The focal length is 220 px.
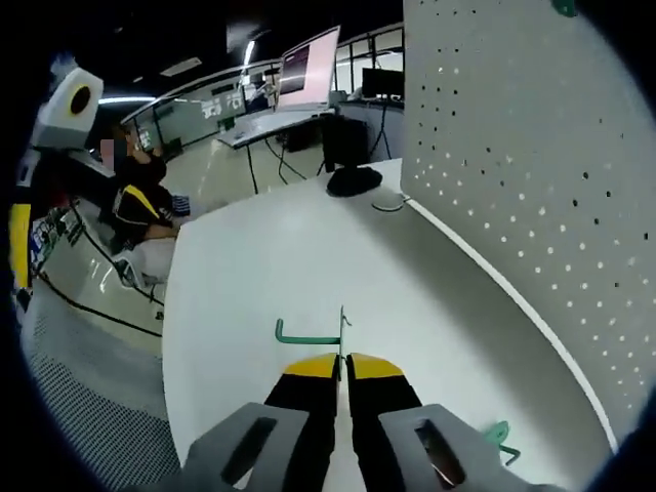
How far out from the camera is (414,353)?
0.161 metres

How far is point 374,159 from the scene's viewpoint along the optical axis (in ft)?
7.596

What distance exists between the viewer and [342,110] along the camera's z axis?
2.455m

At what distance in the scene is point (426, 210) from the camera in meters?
0.309

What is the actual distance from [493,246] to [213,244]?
1.221ft

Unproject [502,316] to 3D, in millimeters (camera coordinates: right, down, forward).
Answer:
(166, 66, 171)

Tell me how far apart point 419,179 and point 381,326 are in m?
0.210

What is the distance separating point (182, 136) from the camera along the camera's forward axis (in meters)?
4.004

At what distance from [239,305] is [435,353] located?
7.71 inches

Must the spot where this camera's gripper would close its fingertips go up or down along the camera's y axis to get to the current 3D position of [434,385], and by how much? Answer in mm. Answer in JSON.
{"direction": "down", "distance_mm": 51}

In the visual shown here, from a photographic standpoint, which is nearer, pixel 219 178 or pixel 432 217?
pixel 432 217

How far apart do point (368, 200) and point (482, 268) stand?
20.1 centimetres

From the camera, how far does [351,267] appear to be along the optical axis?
238 millimetres

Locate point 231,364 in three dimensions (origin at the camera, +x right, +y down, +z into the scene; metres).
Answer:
(-0.099, 0.101, 0.159)

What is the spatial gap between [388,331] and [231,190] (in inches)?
100.51

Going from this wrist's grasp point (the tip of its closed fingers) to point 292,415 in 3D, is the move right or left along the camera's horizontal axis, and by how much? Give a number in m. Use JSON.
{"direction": "left", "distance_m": 0.027}

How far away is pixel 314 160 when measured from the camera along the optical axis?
2599 mm

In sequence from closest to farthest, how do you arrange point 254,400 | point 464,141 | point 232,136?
point 254,400, point 464,141, point 232,136

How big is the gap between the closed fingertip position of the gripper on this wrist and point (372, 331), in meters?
0.057

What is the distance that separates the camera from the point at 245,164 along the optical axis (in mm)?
2828

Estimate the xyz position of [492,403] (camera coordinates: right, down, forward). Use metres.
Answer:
(0.125, 0.125, 0.112)

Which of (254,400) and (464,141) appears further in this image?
(464,141)

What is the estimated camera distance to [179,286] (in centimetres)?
22.8

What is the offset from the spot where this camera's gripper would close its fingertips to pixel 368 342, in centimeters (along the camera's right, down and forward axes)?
(1.2, 2.2, 4.5)

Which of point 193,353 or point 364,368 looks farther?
point 193,353

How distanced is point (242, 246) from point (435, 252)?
0.252 m

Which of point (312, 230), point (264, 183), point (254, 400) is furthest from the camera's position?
point (264, 183)
